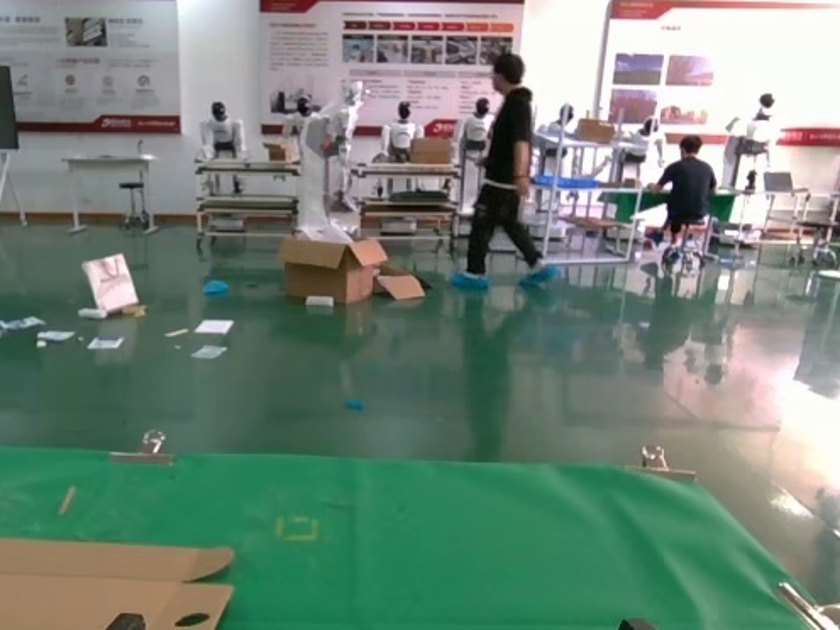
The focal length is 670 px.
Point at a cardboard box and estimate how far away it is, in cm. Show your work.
Position in the image: (322, 268)
Endpoints: (284, 269), (374, 271)
Size in pixels = sqrt((374 - 284)^2 + (271 - 269)^2) = 90 px
Real size: about 64.4 cm
Depth = focal length * real size / size in pixels = 670 * 64.4 / 90 = 479.4 cm
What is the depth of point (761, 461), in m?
2.865
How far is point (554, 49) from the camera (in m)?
6.791
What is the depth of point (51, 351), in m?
3.827
